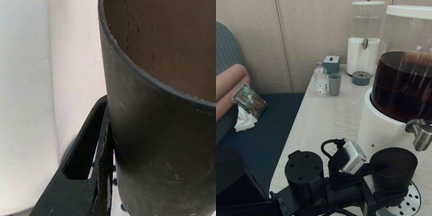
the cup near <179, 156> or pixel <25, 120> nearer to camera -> cup near <179, 156>
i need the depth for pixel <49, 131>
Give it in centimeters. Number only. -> 19.8
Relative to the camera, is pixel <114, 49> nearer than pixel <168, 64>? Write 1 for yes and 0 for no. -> 1
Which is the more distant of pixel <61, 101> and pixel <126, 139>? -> pixel <61, 101>
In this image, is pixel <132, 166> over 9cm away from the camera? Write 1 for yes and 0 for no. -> 1
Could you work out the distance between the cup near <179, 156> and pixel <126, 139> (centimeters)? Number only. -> 2.7
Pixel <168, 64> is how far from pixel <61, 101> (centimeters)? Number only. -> 8.0
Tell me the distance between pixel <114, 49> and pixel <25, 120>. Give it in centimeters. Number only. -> 11.2
